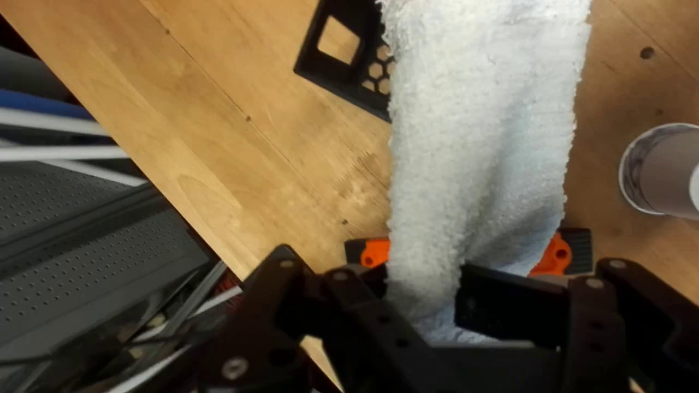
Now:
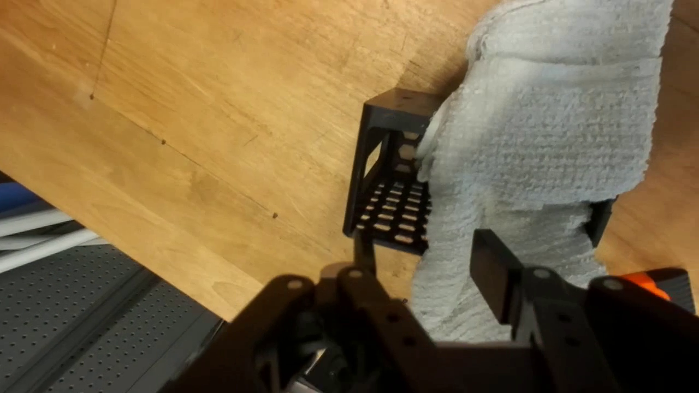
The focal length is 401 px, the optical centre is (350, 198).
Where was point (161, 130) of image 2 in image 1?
[168, 20]
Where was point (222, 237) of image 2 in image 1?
[197, 131]
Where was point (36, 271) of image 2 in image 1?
[19, 173]
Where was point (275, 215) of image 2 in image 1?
[248, 118]
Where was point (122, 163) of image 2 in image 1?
[126, 45]
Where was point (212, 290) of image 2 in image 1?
[176, 182]
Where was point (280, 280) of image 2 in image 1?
on the gripper
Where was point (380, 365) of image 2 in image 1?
on the gripper
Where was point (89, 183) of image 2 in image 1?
[92, 59]
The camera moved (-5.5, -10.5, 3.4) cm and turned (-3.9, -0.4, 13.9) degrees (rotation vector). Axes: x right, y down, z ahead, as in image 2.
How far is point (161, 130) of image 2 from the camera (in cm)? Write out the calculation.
Same point in image 1: (168, 20)
Lens distortion: small
Without the rotation = (168, 20) rotated by (3.9, 0.4, -13.9) degrees = (124, 38)
Parallax in y = 38 - 130 = -92 px
Pixels from centre = 38 - 198 = -160 px
Depth = (focal length · move down - pixels from centre · move ahead) / parallax = (401 · (-10.5) - (-160) · 3.4) / (-92) = (-4210.5 - (-544)) / (-92) = -3666.5 / (-92) = 39.9 cm
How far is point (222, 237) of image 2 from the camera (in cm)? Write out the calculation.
Same point in image 1: (197, 131)
Lens distortion: small
Without the rotation = (197, 131) rotated by (3.9, 0.4, -13.9) degrees = (184, 142)
Parallax in y = 142 - 237 = -95 px
Pixels from centre = 142 - 198 = -56 px
Depth = (focal length · move down - pixels from centre · move ahead) / parallax = (401 · (-10.5) - (-56) · 3.4) / (-95) = (-4210.5 - (-190.4)) / (-95) = -4020.1 / (-95) = 42.3 cm
